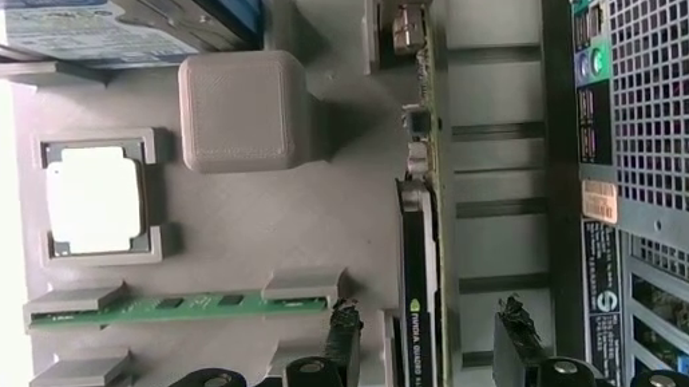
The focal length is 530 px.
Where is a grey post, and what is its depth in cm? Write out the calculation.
Location: (240, 111)
Opposite edges: (247, 51), (256, 171)
Apparent size = sqrt((256 - 247)^2 + (171 - 51)^2) = 120 px
Real size: about 2.9 cm
Distance from the camera = focal length * real size / apparent size = 530 * 2.9 / 120 = 12.8 cm
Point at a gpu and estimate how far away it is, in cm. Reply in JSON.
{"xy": [423, 300], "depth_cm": 19.3}
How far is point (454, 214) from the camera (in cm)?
27.4
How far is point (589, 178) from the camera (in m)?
0.25
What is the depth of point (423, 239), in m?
0.19
